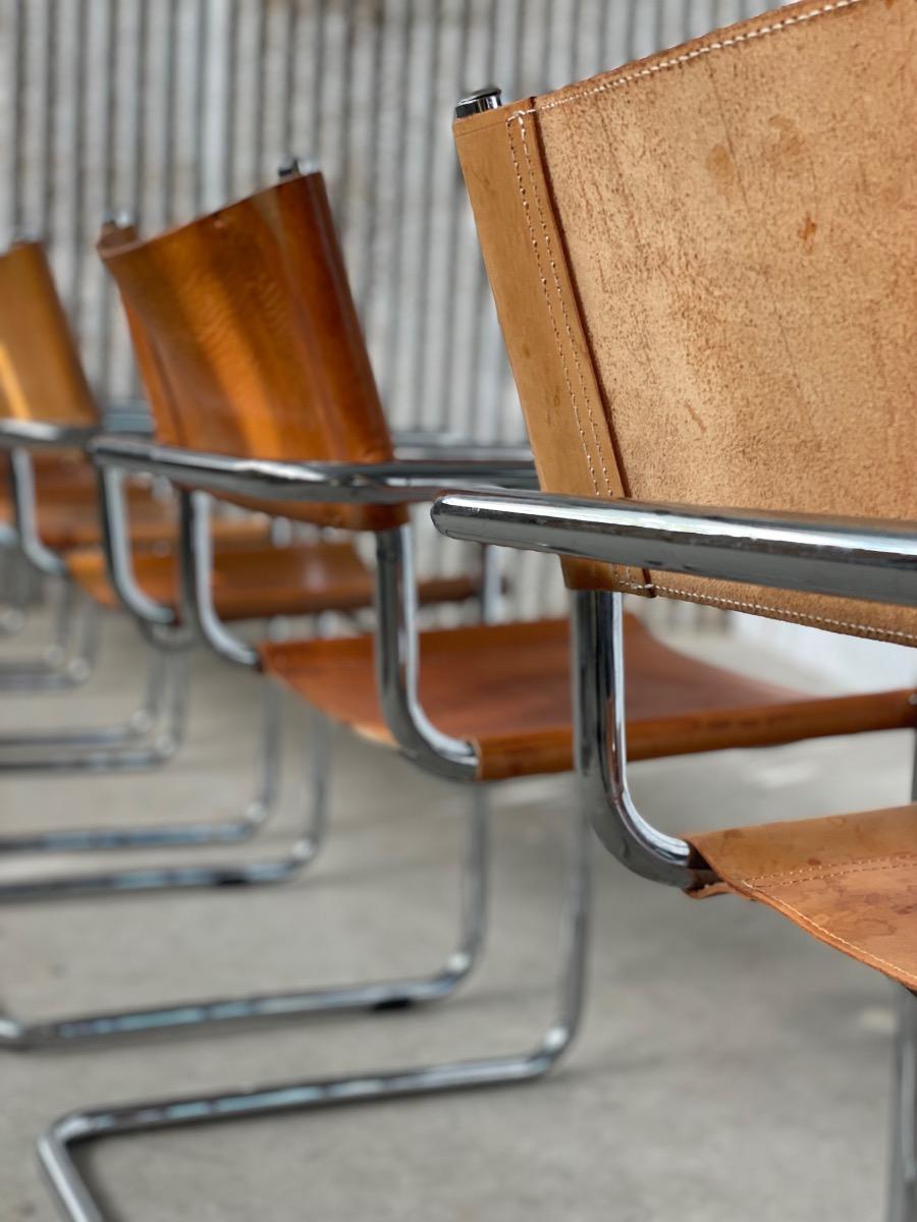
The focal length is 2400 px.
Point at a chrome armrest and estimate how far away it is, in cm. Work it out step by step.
Location: (312, 476)
Opposite edges: (92, 457), (536, 483)
Size in the image = sqrt((536 - 92)^2 + (483 - 457)^2) = 445 px
Actual size: about 34.9 cm
Depth = focal length * actual size / size in the image = 2400 * 34.9 / 445 = 188.2 cm
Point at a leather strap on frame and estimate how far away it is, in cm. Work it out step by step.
Location: (539, 319)
Opposite edges: (488, 114), (605, 587)
Size in the image = sqrt((605 - 488)^2 + (587 - 114)^2) = 487 px
Actual size: about 30.6 cm
Depth = focal length * actual size / size in the image = 2400 * 30.6 / 487 = 150.8 cm
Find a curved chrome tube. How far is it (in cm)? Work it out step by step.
Location: (613, 746)
Opposite edges: (577, 593), (646, 876)
Size in the image = sqrt((646 - 577)^2 + (876 - 593)^2) = 291 px
Actual size: about 19.2 cm
Depth = focal length * actual size / size in the image = 2400 * 19.2 / 291 = 158.4 cm
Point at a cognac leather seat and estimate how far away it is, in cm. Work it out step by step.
Location: (263, 578)
Opposite edges: (72, 574), (476, 586)
Size in the image = sqrt((476 - 72)^2 + (586 - 574)^2) = 404 px
Actual size: about 50.3 cm
Depth = focal length * actual size / size in the image = 2400 * 50.3 / 404 = 298.8 cm
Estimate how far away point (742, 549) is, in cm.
126.6
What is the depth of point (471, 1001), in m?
2.543
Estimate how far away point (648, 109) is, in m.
1.372
